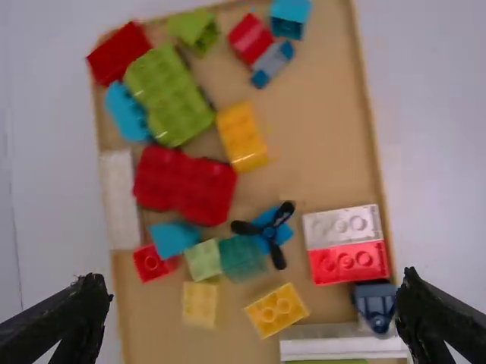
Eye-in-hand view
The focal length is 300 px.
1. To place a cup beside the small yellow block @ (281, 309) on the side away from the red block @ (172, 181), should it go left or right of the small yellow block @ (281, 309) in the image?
right
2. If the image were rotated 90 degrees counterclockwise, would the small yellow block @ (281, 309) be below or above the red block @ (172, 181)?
above
